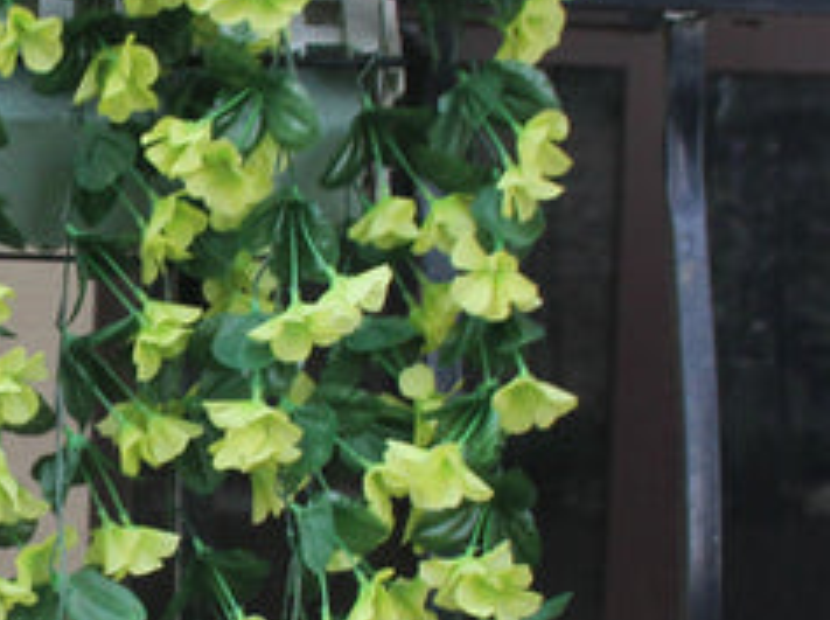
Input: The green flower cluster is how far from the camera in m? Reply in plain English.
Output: Close to 1.59m.
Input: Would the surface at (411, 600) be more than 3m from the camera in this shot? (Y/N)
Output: N
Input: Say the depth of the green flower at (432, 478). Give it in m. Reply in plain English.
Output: The camera is 1.49m from the green flower at (432, 478).
